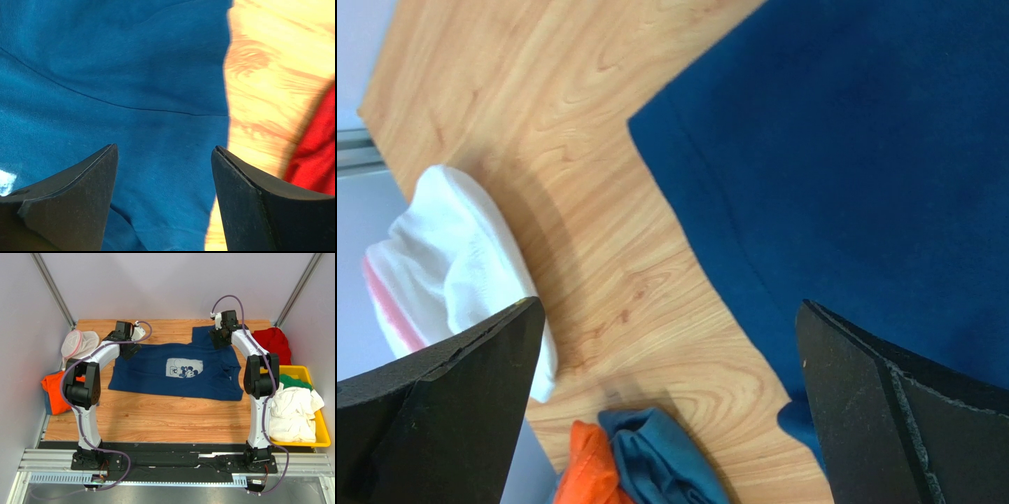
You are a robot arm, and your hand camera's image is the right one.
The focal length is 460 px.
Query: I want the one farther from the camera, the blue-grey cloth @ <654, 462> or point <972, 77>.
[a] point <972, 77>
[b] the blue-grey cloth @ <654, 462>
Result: [b] the blue-grey cloth @ <654, 462>
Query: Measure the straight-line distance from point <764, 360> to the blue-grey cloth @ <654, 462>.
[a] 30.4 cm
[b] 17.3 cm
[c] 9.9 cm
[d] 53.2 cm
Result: [c] 9.9 cm
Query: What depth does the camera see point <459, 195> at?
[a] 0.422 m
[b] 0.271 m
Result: [b] 0.271 m
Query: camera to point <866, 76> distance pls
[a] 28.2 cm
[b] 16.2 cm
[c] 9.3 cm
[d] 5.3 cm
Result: [b] 16.2 cm
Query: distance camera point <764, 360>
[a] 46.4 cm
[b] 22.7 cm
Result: [b] 22.7 cm
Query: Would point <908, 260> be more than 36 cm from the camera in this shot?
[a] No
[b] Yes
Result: [a] No
